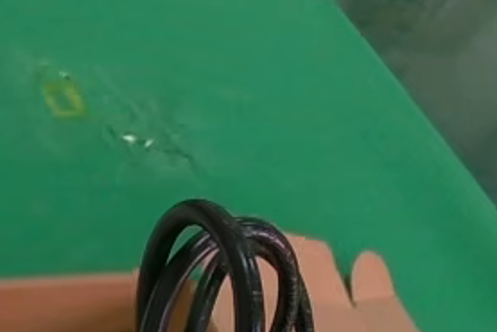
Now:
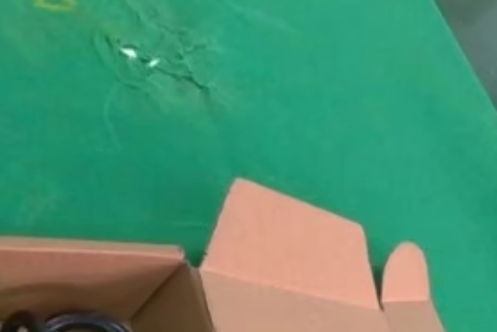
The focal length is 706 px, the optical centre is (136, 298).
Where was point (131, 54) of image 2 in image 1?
[131, 139]
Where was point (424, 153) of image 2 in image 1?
[380, 181]
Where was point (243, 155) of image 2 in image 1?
[226, 201]
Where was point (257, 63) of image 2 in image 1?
[231, 130]
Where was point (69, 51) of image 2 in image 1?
[84, 143]
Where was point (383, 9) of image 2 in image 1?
[333, 71]
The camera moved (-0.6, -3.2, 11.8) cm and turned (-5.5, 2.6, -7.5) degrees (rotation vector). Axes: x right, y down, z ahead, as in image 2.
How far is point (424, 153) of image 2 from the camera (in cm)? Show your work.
Match in image 1: (380, 181)
Lens distortion: small
With the camera's turn undone = (380, 181) rotated by (5.5, -2.6, 7.5) degrees = (366, 144)
Disparity in x = 366 - 424 = -58 px
Pixels from centre = 366 - 136 = 230 px
Depth = (focal length · move right - pixels from centre · move ahead) / disparity = (706 · (-0.6) - 230 · 11.8) / (-58) = (-423.6 - 2714) / (-58) = -3137.6 / (-58) = 54.1 cm
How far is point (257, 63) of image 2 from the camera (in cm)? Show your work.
Match in image 1: (231, 130)
Lens distortion: small
With the camera's turn undone = (231, 130) rotated by (5.5, -2.6, 7.5) degrees = (227, 70)
Disparity in x = 227 - 257 = -30 px
Pixels from centre = 227 - 136 = 91 px
Depth = (focal length · move right - pixels from centre · move ahead) / disparity = (706 · (-0.6) - 91 · 11.8) / (-30) = (-423.6 - 1073.8) / (-30) = -1497.4 / (-30) = 49.9 cm
